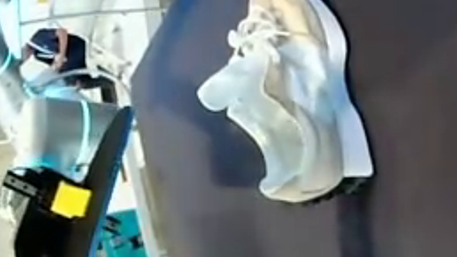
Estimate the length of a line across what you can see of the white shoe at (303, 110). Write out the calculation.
Real size: about 21.7 cm
Opposite edges: (243, 22), (347, 176)
Size in the image = sqrt((347 - 243)^2 + (176 - 22)^2) = 186 px
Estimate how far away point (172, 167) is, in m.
0.977
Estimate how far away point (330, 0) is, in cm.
41.9
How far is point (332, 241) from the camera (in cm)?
50.1
